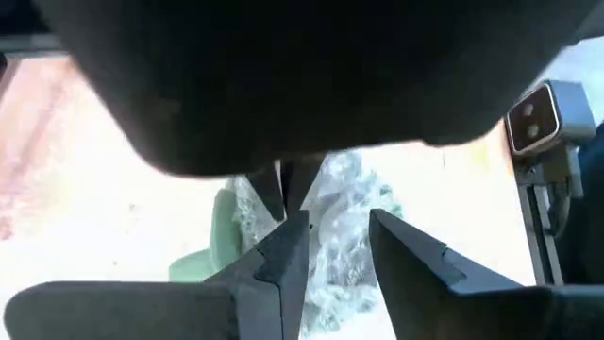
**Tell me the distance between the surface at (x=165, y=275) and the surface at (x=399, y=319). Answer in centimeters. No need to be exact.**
19 cm

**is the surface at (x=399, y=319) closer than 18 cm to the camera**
Yes

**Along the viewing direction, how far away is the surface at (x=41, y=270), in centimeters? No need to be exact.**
22 cm

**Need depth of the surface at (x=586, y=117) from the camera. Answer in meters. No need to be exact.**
0.21 m

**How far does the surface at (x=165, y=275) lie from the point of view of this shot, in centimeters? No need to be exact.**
22 cm

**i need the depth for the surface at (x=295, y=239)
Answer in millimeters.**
81 mm

